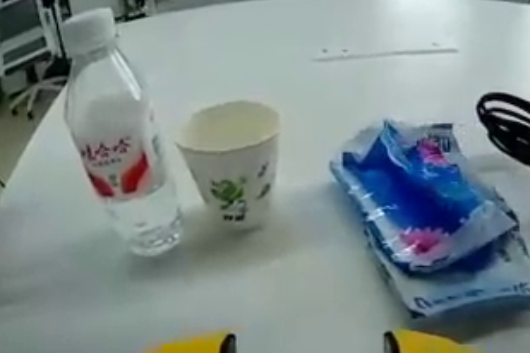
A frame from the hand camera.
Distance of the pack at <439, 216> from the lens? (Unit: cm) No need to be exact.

approximately 24 cm

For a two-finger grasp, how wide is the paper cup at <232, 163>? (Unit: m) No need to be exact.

approximately 0.06 m

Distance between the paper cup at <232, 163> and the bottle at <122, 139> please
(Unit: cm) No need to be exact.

approximately 7 cm

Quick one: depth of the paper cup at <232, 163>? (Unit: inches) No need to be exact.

approximately 9 in

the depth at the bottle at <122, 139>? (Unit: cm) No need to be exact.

approximately 19 cm

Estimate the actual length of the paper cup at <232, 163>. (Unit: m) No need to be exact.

approximately 0.09 m

